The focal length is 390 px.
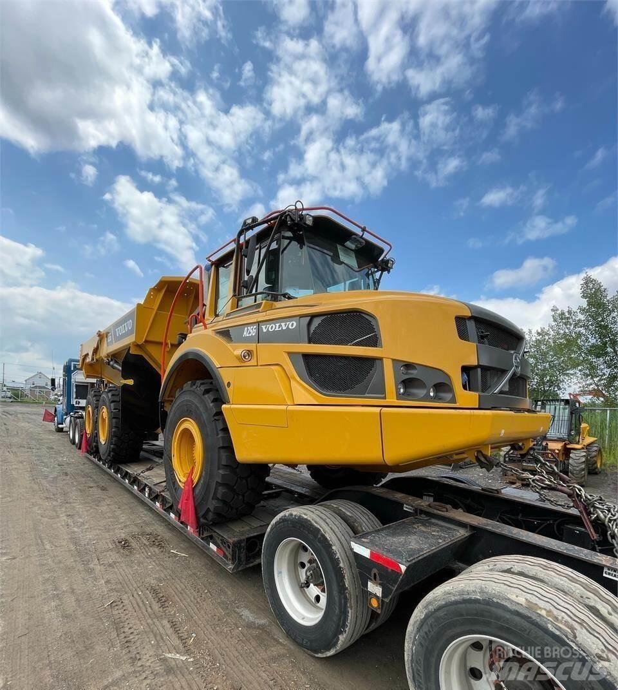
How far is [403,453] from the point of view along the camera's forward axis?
86.8 inches

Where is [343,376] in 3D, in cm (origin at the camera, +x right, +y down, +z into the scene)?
(23, 21, 264)

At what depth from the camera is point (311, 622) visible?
2492mm

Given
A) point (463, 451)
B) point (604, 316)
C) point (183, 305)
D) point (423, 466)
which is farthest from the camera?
point (604, 316)

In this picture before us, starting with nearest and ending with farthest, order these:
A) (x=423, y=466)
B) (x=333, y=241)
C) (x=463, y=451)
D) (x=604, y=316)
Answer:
(x=463, y=451)
(x=423, y=466)
(x=333, y=241)
(x=604, y=316)

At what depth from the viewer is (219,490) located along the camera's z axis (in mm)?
3289

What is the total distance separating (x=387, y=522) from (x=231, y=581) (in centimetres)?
153

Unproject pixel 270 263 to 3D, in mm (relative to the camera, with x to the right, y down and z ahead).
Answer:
(-341, -716, 3412)

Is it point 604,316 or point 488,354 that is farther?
point 604,316

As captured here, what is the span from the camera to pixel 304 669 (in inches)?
93.0

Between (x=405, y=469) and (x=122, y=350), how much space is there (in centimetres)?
541

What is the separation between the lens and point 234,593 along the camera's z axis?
10.6ft

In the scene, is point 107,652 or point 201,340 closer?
point 107,652

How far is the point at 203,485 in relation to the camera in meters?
3.44

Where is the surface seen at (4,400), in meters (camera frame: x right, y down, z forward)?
(-34.25, 6.23, 43.84)

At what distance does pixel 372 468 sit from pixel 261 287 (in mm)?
1825

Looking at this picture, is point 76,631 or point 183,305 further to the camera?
point 183,305

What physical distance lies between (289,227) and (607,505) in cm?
313

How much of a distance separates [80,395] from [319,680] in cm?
1445

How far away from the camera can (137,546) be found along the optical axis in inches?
162

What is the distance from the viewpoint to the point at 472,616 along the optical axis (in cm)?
159

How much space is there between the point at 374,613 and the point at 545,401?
9580 millimetres

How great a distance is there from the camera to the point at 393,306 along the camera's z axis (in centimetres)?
245
